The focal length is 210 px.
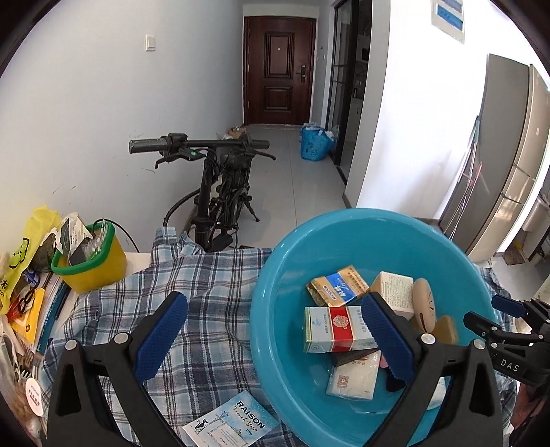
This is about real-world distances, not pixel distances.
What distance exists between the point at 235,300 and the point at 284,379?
15.6 centimetres

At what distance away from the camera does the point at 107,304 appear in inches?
9.30

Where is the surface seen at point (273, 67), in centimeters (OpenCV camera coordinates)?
(-1.6, -284.7, 285.0)

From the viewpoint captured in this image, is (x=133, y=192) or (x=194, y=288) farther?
(x=133, y=192)

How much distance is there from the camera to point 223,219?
1102 mm

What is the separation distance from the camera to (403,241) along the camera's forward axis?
30.2 cm

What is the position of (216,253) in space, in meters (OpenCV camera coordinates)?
(-0.101, 0.037, 0.355)

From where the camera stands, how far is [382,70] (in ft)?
2.900

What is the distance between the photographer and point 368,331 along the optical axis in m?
0.203

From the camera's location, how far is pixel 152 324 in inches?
2.86

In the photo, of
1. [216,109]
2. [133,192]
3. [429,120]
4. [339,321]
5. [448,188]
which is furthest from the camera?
[216,109]

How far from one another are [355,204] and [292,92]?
2787mm

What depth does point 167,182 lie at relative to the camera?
3.672 feet

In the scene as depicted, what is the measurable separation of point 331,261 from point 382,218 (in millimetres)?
108

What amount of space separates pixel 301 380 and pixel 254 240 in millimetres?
1263

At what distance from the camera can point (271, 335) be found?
0.173 metres

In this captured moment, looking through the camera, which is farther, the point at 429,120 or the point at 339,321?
the point at 429,120

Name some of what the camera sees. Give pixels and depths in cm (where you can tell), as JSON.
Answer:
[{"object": "printed sachet", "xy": [230, 426]}, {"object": "plaid cloth", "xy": [206, 275], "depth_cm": 31.3}, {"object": "bicycle", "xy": [220, 182]}]
